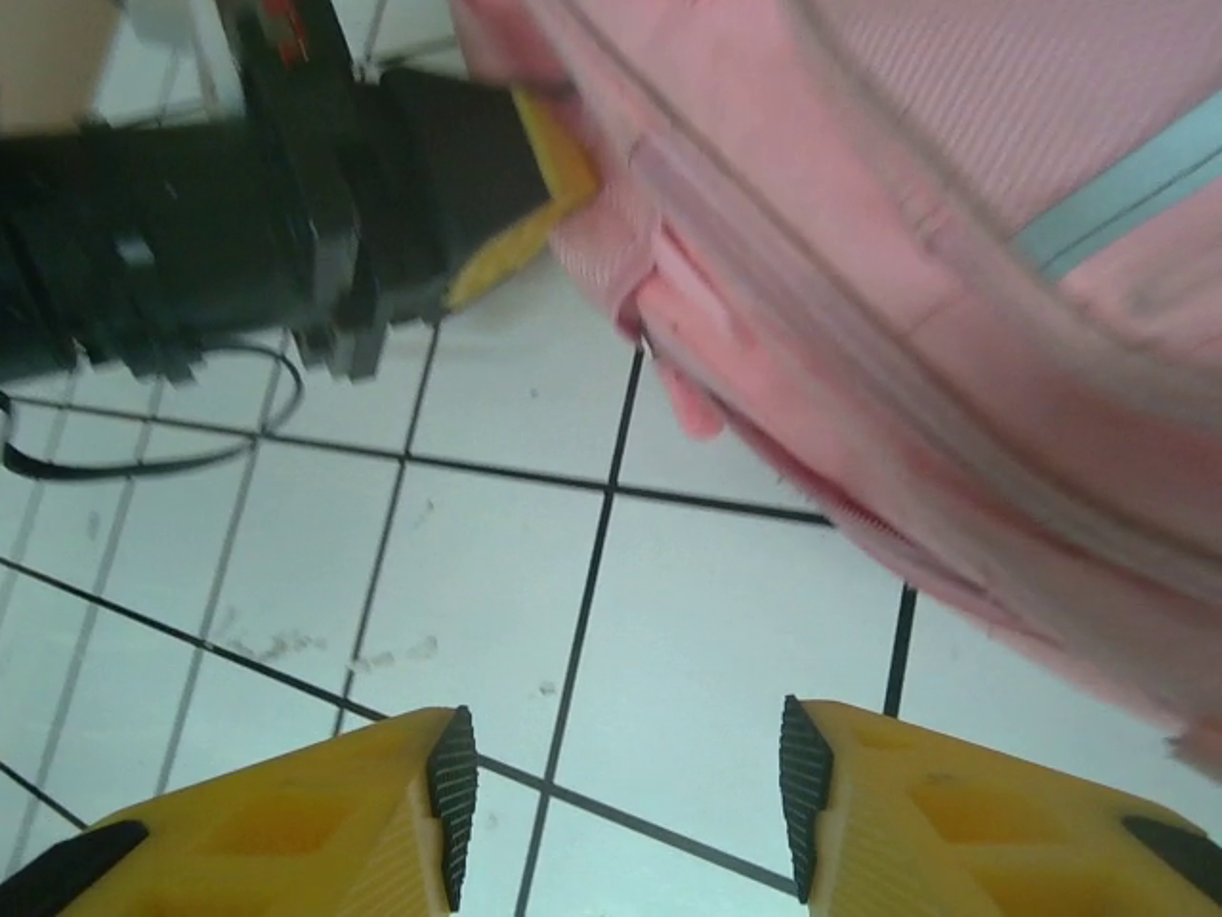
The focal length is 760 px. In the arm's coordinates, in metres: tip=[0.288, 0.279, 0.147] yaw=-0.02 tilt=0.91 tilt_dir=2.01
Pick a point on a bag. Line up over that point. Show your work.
Bag: pixel (909, 316)
Spot straight below the gripper: (869, 726)
Error right in the image ~ 0.035 m
Error up in the image ~ 0.075 m
Image right, in the arm's axes = (cos(yaw), sin(yaw)) = (cos(-0.02), sin(-0.02)) = (1.000, -0.020)
Image up, in the arm's axes = (-sin(yaw), cos(yaw)) = (0.020, 1.000)
Move = error right * image right + error up * image up = 0.035 * (1.000, -0.020) + 0.075 * (0.020, 1.000) = (0.037, 0.074) m
New position = tip + move = (0.288, 0.279) + (0.037, 0.074) = (0.325, 0.353) m
Distance to move = sqrt(0.037**2 + 0.074**2) = 0.083 m
Already lined up (within 0.02 m)? 0.083 >= 0.02, so no
